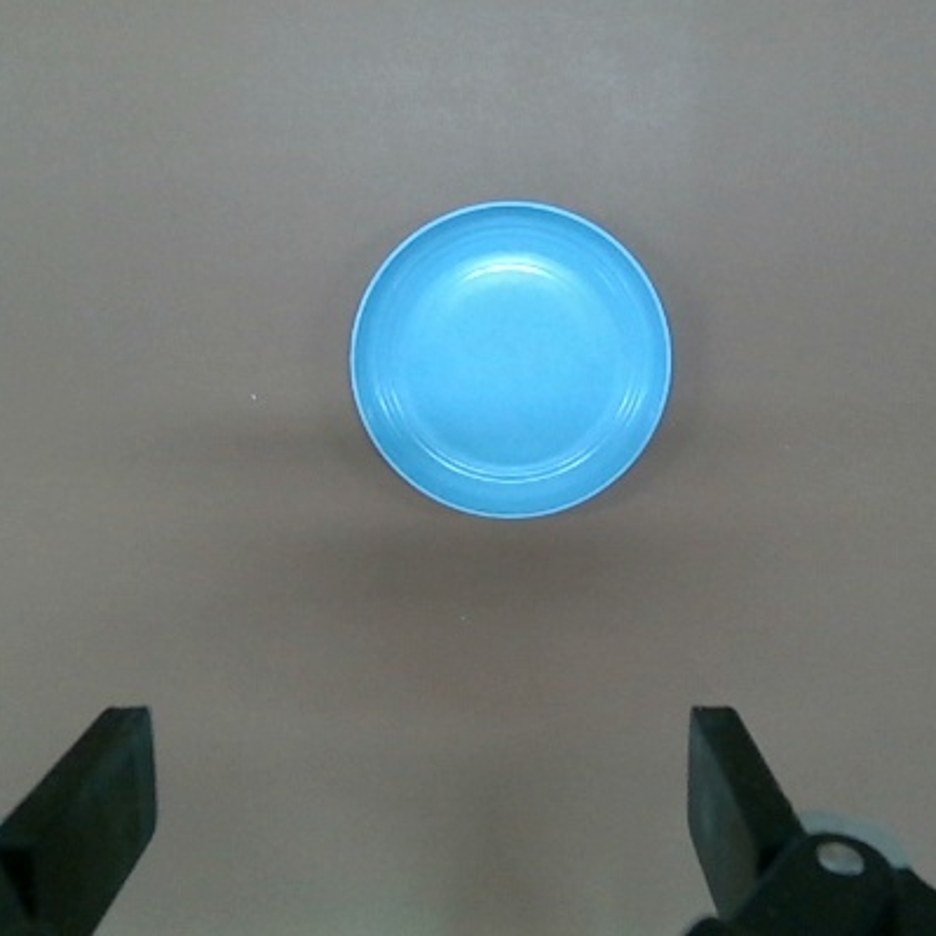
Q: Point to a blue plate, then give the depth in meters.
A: [512, 360], 0.577m
